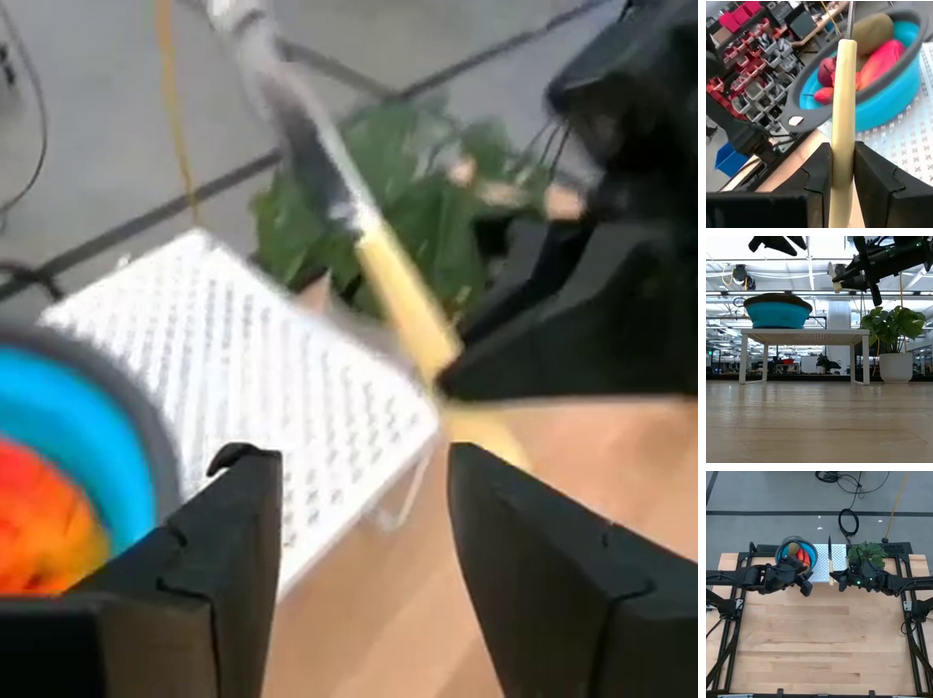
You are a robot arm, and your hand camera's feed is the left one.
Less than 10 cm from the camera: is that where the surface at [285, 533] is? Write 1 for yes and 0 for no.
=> 0
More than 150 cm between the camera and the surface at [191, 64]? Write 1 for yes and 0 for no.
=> 1
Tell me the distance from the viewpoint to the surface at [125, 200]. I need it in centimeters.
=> That's 205.1 cm.
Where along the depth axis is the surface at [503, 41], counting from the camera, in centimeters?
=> Somewhere near 328.0 cm.
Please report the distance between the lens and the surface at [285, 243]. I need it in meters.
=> 0.393 m, roughly.
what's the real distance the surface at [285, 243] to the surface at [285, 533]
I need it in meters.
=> About 0.184 m, straight-line.
